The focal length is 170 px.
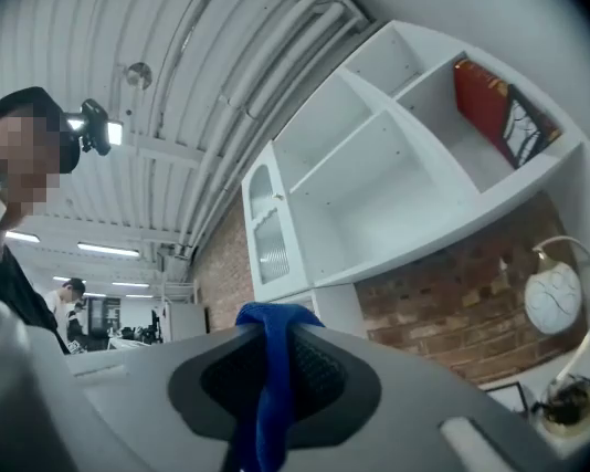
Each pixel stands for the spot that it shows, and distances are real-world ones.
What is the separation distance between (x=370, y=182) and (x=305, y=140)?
1.184 ft

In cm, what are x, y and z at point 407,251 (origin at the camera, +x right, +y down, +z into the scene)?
(21.4, 2.8, 28.9)

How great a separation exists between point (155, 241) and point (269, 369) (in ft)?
11.043

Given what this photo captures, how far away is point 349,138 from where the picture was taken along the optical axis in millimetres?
413

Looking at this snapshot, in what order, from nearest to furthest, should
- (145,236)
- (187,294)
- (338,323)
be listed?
(338,323), (145,236), (187,294)

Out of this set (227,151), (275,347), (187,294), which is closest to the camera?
(275,347)

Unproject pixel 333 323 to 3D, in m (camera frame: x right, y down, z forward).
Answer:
(0.109, 0.242, 0.429)

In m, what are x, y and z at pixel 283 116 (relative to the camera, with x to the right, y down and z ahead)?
(-0.080, -0.979, 1.211)

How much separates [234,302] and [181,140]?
1.717m

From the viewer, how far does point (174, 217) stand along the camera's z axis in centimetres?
231.0

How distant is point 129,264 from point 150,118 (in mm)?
3714

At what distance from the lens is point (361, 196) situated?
2.035ft

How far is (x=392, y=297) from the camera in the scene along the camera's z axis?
0.544 m

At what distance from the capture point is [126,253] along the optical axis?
2.219m

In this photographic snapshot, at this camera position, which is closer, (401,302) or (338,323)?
(338,323)

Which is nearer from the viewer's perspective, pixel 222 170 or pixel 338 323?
pixel 338 323

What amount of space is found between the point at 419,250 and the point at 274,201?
1.547 feet

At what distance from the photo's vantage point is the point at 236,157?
1.435 m

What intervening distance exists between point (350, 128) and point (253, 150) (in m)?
1.017

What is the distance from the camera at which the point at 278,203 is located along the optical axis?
58.2 cm

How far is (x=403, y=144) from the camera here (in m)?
0.445

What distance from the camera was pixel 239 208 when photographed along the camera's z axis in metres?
1.692

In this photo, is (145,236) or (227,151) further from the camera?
(145,236)
